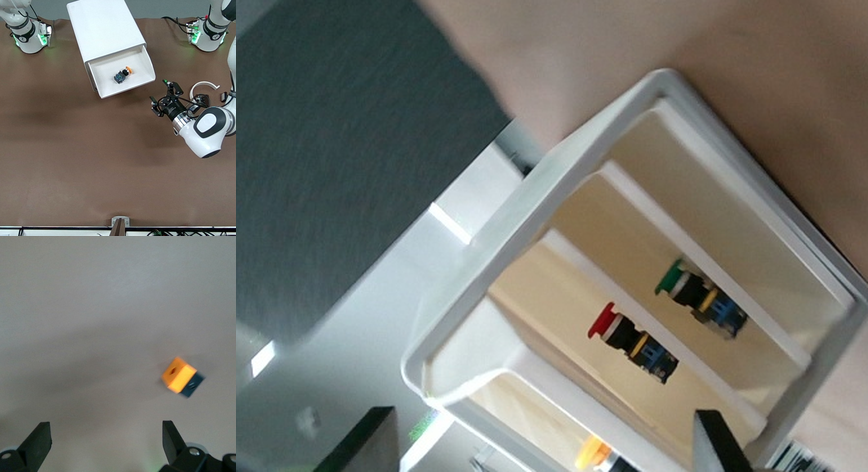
Quick check: fingertips to the green-capped button at pixel (700, 296), along the approach axis, how far? -> ~260mm
Would you say the red-capped button at pixel (632, 342) is less than 500mm from the gripper's fingertips? (yes/no) -> yes
How far sideways must you move the gripper to be aligned with the green-capped button at pixel (700, 296)? -> 114mm to the right
